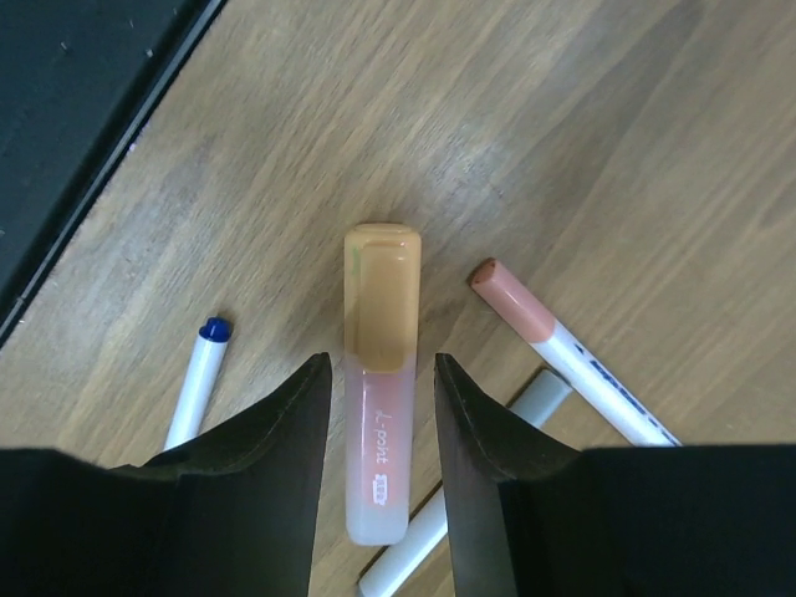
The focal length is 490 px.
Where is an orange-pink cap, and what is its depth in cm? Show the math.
Location: (493, 280)
Edges: (478, 267), (548, 338)
Apparent size = sqrt((548 - 478)^2 + (338 - 267)^2) = 100 px
Actual size: about 3.4 cm
Depth = focal length * actual size / apparent size = 490 * 3.4 / 100 = 16.7 cm
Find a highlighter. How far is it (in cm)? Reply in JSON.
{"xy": [382, 251], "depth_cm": 14.4}
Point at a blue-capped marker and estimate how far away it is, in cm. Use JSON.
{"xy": [214, 335], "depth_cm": 15.5}
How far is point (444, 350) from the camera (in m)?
0.17
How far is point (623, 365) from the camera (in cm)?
18.1
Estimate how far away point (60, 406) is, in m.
0.17
